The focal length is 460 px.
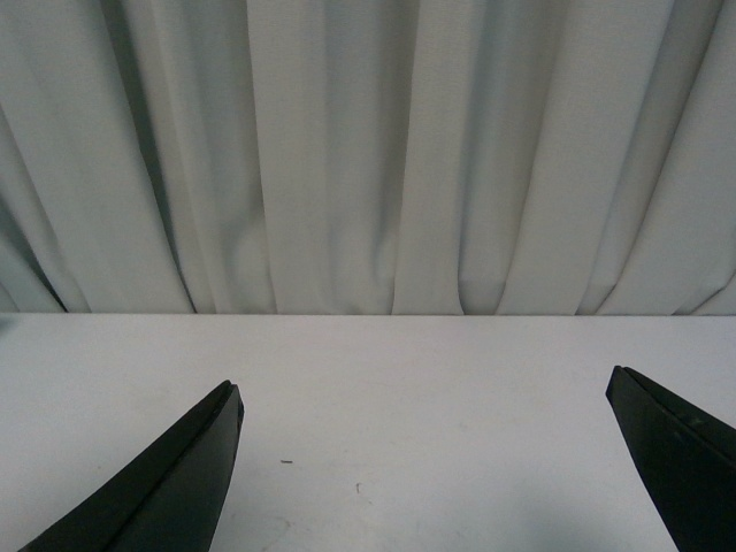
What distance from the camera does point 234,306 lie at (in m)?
0.565

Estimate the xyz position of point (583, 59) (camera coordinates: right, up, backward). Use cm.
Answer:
(17.7, 18.3, -37.3)

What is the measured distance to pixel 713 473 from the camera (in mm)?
73

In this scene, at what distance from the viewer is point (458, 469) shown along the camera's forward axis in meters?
0.383

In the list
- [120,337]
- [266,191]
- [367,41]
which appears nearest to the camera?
[367,41]

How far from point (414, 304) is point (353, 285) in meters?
0.077

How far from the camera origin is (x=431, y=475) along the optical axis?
0.378 meters

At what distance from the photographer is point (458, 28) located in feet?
1.144

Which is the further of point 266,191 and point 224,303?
point 224,303

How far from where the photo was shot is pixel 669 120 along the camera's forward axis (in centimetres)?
42.4

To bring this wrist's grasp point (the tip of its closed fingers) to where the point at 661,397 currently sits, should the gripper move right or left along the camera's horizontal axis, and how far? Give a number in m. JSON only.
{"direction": "right", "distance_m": 0.047}

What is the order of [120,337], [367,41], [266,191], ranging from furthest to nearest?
1. [120,337]
2. [266,191]
3. [367,41]

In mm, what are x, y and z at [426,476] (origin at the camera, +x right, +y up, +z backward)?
(48, -162, -377)

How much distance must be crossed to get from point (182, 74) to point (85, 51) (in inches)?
3.21

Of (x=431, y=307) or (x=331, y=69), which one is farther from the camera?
(x=431, y=307)

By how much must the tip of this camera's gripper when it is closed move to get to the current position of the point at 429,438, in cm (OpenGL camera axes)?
(4.7, -11.9, -31.0)

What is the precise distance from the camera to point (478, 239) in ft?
1.626

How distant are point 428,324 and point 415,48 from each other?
0.307 m

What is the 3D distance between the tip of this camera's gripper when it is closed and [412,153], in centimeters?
34.5

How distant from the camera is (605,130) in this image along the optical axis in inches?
15.89

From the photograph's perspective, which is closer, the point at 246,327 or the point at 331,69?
the point at 331,69

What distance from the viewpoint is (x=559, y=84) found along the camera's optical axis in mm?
387

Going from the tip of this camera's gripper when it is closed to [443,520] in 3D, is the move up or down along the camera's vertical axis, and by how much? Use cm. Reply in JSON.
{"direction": "down", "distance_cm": 15.8}

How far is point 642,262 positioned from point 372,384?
0.329m

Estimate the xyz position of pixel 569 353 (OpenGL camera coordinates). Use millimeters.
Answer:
(225, -81, -510)

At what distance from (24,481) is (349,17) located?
462 millimetres
